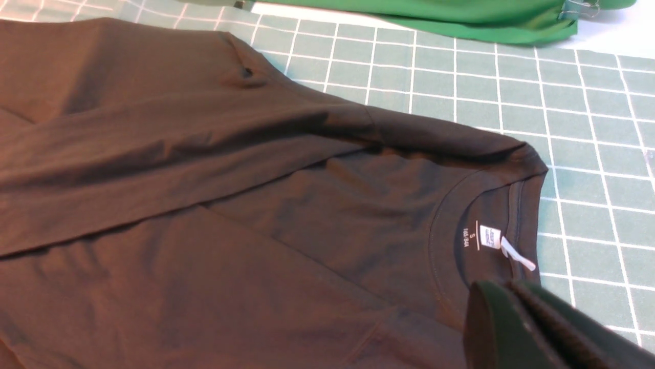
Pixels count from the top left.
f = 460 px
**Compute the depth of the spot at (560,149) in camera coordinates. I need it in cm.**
Its depth is about 49.1 cm.

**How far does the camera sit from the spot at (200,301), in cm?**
Approximately 38.3 cm.

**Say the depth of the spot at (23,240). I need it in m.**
Maybe 0.401 m.

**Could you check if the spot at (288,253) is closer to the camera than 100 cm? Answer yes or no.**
Yes.

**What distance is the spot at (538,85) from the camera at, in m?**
0.543 m from the camera.

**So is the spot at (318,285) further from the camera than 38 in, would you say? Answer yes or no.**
No.

